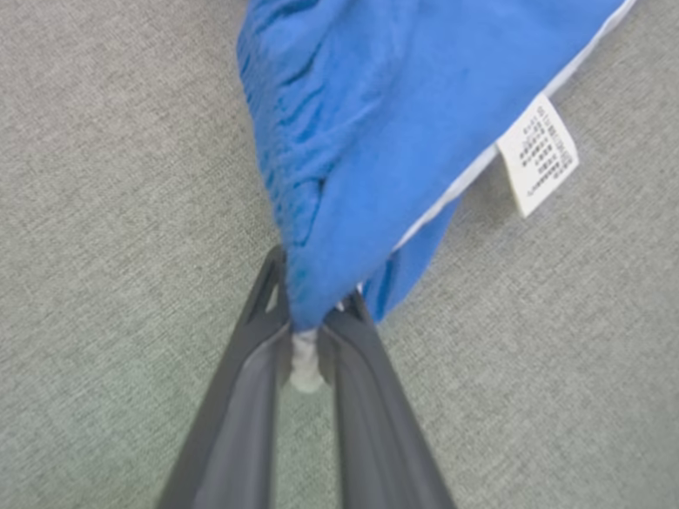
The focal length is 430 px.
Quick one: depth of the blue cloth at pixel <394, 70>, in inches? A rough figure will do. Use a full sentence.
Measured from the camera, the blue cloth at pixel <394, 70> is 5in away.
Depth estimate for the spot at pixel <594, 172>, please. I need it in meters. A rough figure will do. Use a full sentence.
In camera coordinates, the spot at pixel <594, 172> has a depth of 0.16m.
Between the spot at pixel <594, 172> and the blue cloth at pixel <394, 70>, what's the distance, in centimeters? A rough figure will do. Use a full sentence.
In the real scene, the spot at pixel <594, 172> and the blue cloth at pixel <394, 70> are separated by 9cm, point to point.
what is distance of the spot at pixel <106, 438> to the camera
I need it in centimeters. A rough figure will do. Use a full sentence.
In this image, the depth of the spot at pixel <106, 438> is roughly 12cm.
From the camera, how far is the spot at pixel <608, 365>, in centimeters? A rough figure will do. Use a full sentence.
The spot at pixel <608, 365> lies at roughly 15cm from the camera.
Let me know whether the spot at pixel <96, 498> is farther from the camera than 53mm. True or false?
True
